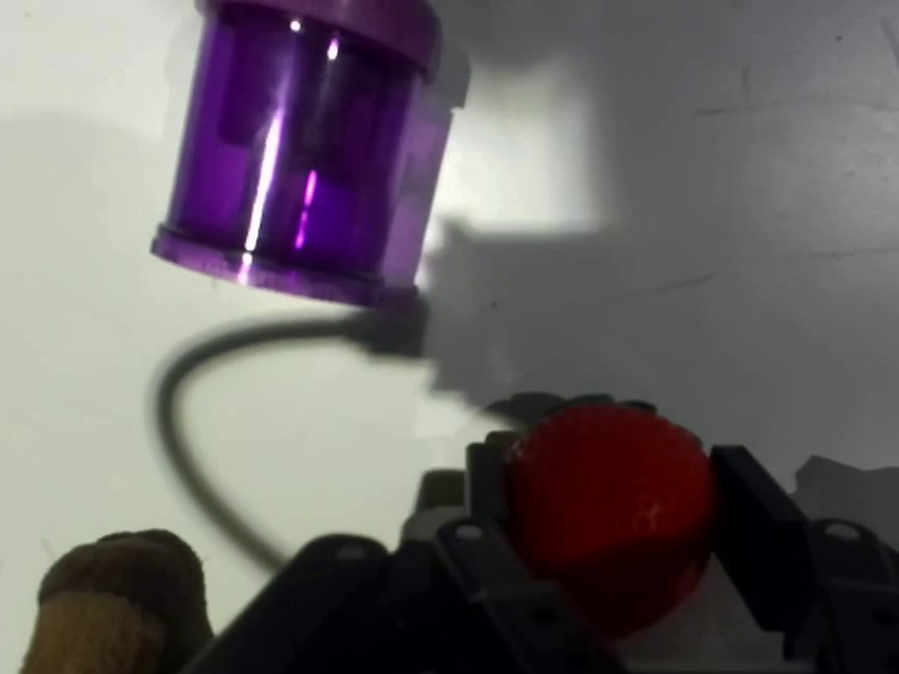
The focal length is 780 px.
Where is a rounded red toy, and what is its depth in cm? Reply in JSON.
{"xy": [603, 497], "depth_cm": 14.6}
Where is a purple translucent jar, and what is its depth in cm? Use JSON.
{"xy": [305, 159], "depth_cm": 14.0}
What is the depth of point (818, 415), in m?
0.19
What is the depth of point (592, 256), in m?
0.18
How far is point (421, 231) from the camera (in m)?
0.18
